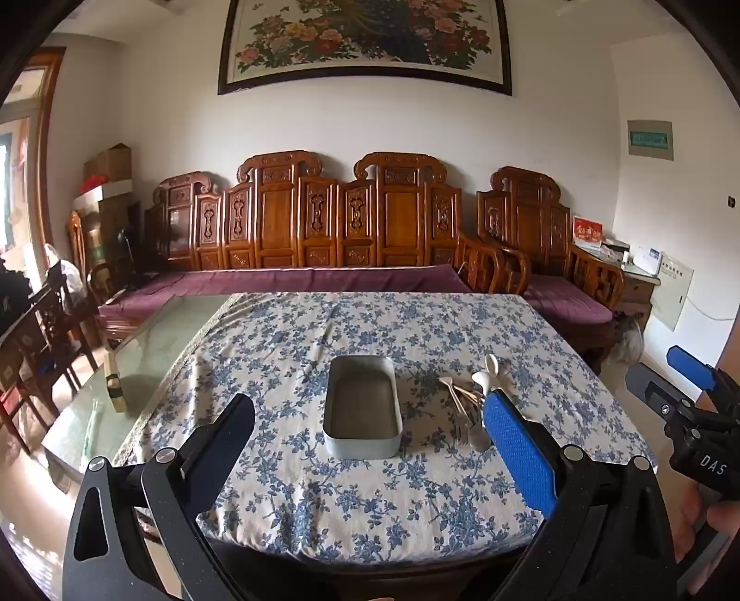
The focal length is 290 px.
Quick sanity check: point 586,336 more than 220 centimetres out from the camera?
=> No
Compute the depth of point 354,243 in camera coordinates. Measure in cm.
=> 155.8 centimetres
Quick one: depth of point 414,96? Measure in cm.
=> 128.1 centimetres
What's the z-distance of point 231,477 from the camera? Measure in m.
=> 0.356 metres
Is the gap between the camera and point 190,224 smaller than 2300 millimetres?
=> Yes
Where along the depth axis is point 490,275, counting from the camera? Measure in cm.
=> 115.0 centimetres
